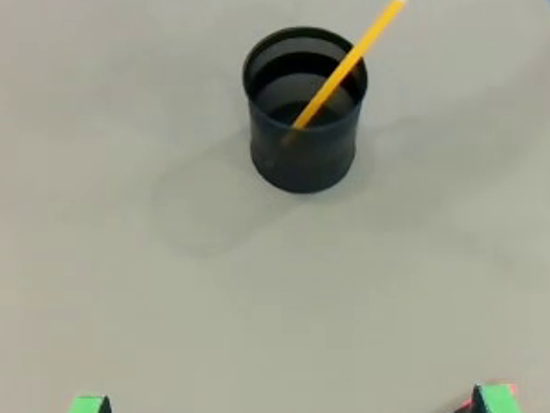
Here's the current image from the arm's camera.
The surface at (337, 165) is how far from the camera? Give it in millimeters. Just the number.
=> 484
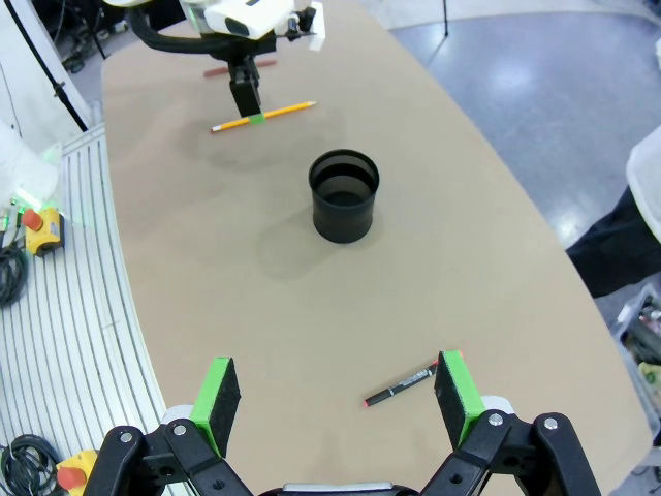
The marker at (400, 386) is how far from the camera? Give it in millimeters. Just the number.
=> 423
